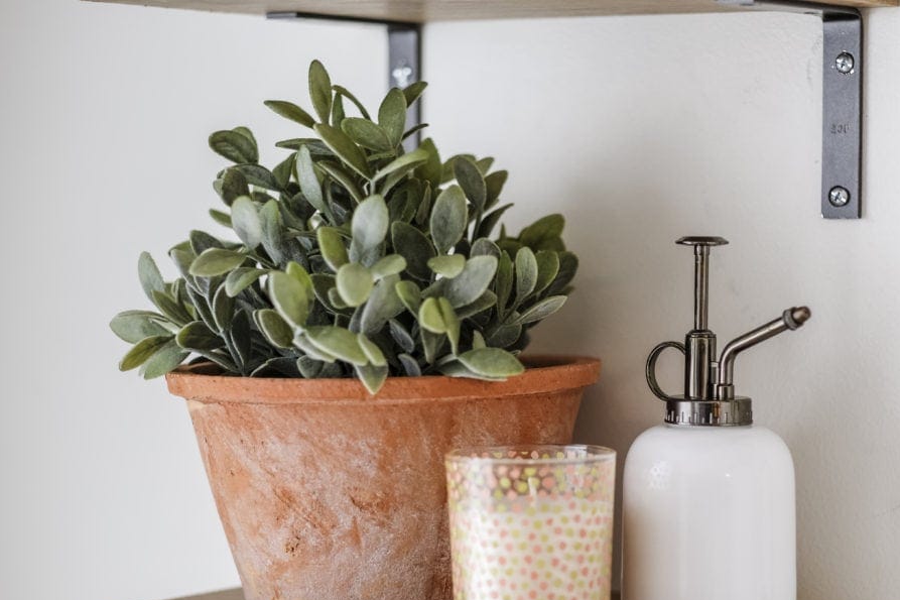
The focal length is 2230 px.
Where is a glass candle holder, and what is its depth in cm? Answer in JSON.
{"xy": [531, 548], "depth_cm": 101.0}
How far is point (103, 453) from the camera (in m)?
1.401
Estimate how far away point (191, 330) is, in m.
1.093
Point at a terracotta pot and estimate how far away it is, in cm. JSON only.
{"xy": [358, 481], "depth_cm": 106.9}
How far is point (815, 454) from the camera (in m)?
1.142
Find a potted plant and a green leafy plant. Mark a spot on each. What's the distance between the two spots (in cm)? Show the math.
Potted plant: pixel (353, 355), depth: about 102.2 cm
Green leafy plant: pixel (353, 258), depth: about 105.5 cm
Offset in the image plane: about 4.6 cm
Depth offset = 105.5 - 102.2 = 3.3 cm
Distance = sqrt(offset in the image plane^2 + depth offset^2) = sqrt(4.6^2 + 3.3^2) = 5.7 cm
